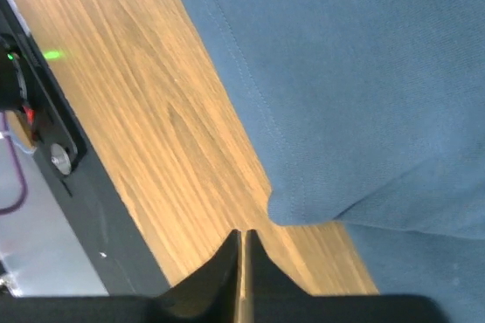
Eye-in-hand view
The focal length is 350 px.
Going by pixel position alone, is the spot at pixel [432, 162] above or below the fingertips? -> above
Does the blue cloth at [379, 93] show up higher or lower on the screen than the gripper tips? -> higher
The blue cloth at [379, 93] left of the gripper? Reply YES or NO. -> NO
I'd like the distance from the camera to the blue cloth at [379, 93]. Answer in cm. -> 13.6
